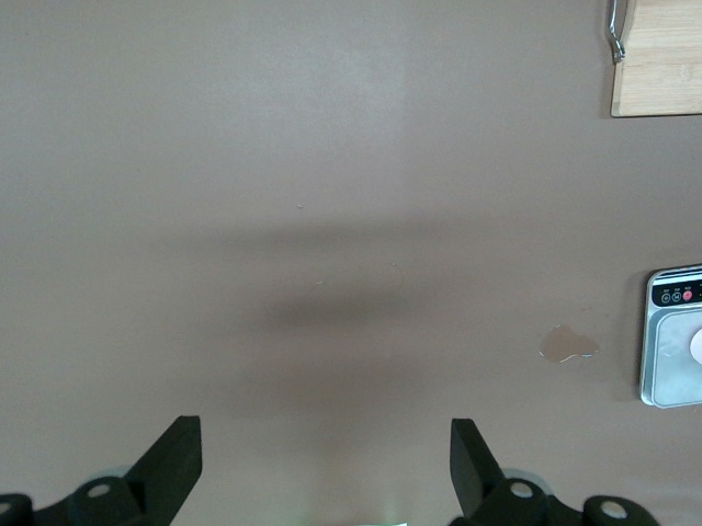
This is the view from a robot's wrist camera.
- depth at the surface at (508, 276) (centimetres): 56.1
- depth at the surface at (248, 202) (centimetres): 51.5
- depth at the surface at (591, 179) (centimetres): 53.0
- depth at the surface at (559, 376) (centimetres): 60.7
- depth at the surface at (265, 479) (centimetres): 62.7
